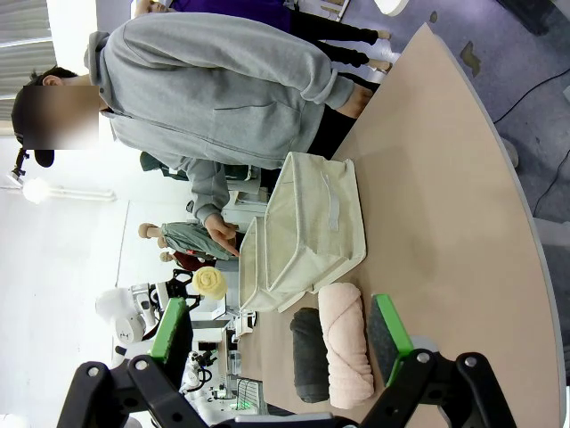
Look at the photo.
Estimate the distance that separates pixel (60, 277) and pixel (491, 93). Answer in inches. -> 200.0
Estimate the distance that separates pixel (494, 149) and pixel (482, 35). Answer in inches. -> 48.4
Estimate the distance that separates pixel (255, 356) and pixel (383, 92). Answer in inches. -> 86.2
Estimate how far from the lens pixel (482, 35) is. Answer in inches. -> 42.0
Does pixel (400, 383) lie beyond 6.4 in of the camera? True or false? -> false
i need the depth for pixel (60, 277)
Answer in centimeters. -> 378.0
